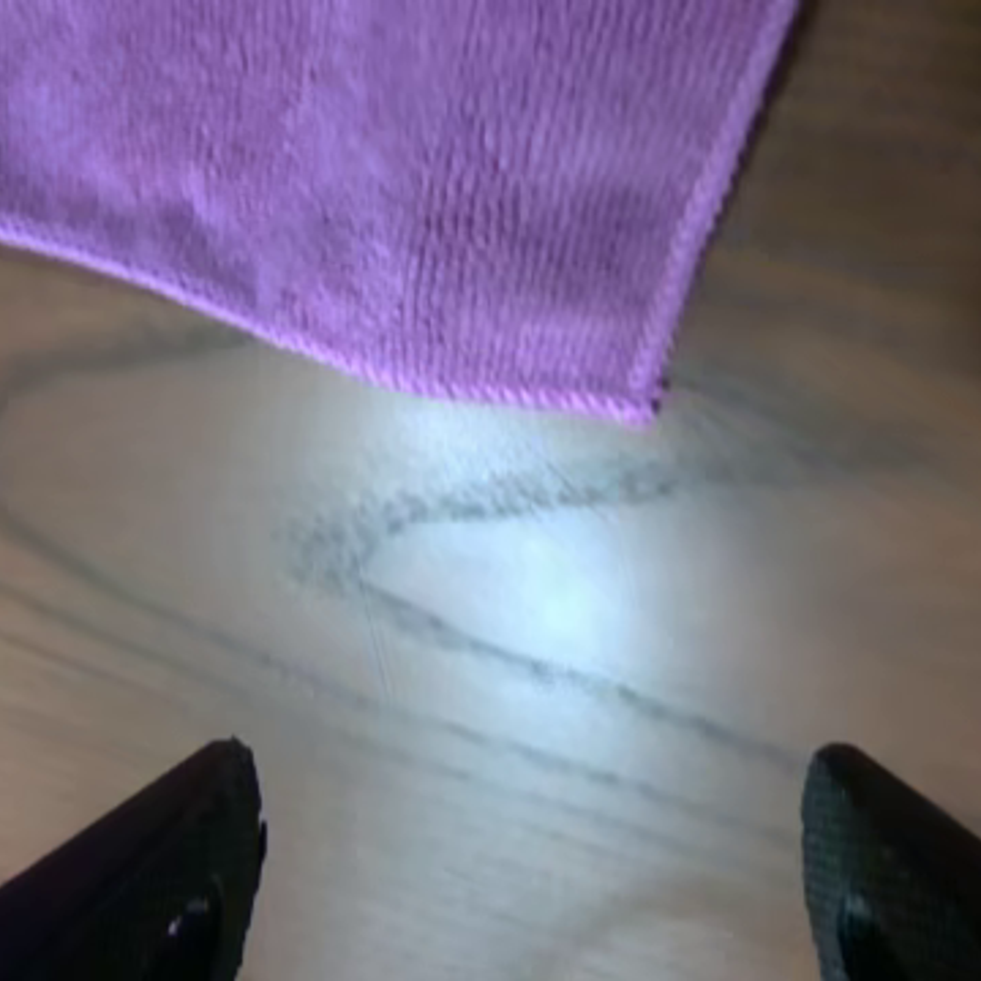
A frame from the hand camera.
Report the depth value at the cloth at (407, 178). (in centimetres) 14.2
vertical offset, wrist-cam image, gripper line to the cloth
(in centimetres) Use signs: + is down. -5.7
Quick one: lateral offset from the jaws to the cloth? (in centimetres) Use signs: + is right. -1.9
